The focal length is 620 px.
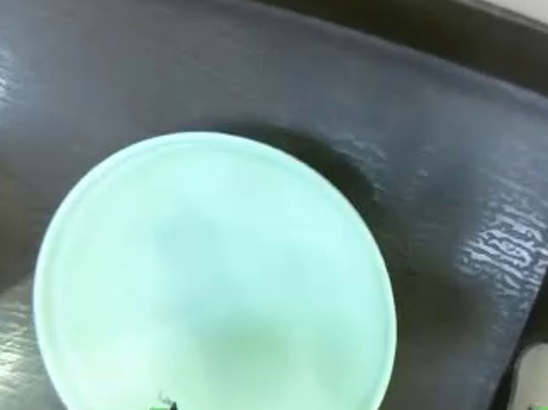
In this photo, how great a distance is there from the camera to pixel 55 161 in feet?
0.804

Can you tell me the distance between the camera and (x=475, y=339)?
0.215 metres

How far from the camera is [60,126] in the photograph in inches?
9.57

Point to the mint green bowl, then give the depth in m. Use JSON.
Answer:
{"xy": [214, 310], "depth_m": 0.183}

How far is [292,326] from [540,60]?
119 millimetres

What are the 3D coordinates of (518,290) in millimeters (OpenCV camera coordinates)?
(89, 31, 210)

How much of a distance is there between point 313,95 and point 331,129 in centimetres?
1.4

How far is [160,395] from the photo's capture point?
18.6cm

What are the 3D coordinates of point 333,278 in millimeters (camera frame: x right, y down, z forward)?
(16, 21, 171)

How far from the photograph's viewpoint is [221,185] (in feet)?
0.577

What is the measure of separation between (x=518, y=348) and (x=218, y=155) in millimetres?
131

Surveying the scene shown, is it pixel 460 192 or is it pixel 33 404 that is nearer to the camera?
pixel 460 192

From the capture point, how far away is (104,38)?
236 mm

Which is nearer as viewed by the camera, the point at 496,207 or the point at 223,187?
the point at 223,187

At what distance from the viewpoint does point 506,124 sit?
0.206m

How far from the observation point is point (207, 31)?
226 millimetres

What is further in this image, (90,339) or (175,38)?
(175,38)

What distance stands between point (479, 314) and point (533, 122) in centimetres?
7.3
